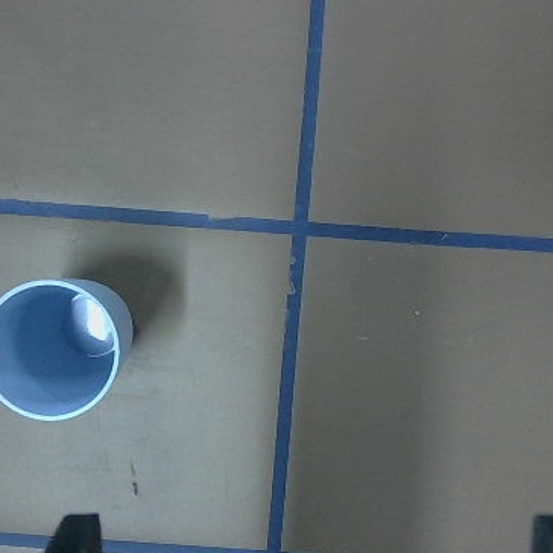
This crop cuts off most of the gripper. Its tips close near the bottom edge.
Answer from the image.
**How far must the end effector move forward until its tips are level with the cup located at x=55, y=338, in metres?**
0.327

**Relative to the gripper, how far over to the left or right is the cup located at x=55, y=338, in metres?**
left: 0.152

